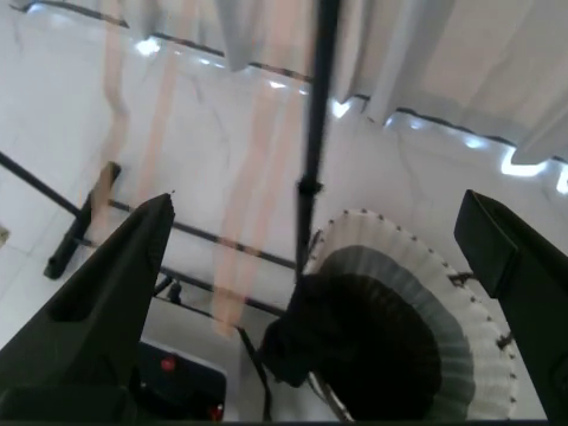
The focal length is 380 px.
Give me the direct distance from the spot at (505, 90) to the spot at (555, 128). Answer in cm.
about 18.4 cm
the depth at the spot at (505, 90)? Answer in cm.
about 109.2 cm
Compute the norm of the vector from the spot at (62, 266) to the spot at (281, 262). Answer in cm.
about 65.4 cm
Out of the spot at (60, 128) and the spot at (281, 262), which one is the farther away?
the spot at (60, 128)
For this image, determine the depth of the spot at (555, 128). Answer in cm.
about 109.7 cm
From this vantage point, how far off is the spot at (278, 234)? Answer in cm.
about 119.2 cm
